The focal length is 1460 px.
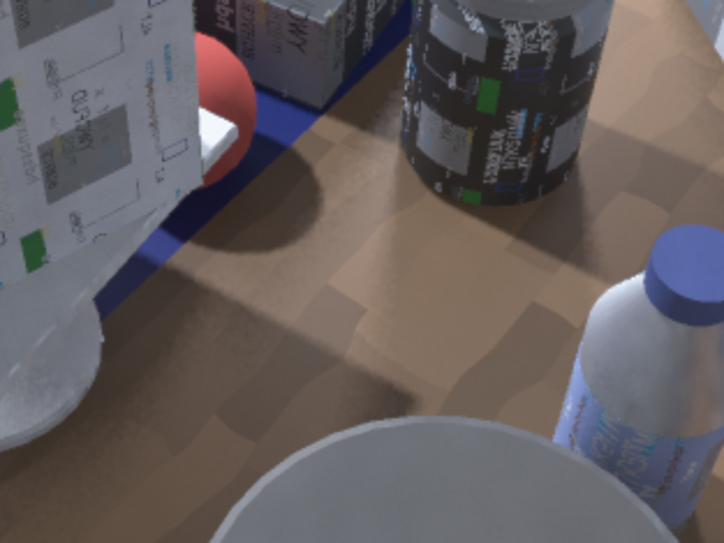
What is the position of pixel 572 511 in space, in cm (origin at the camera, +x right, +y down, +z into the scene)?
(7.2, 8.2, 51.6)

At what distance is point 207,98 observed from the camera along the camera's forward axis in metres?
0.610

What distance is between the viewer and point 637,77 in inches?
27.92

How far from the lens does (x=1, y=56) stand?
415 mm

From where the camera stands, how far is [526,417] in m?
0.591

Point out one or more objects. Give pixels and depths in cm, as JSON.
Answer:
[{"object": "jar", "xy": [507, 38], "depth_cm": 56.8}]

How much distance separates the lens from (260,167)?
0.667 m

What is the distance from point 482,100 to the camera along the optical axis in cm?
59.8

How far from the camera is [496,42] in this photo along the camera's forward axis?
571 millimetres

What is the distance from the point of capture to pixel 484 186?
638 millimetres
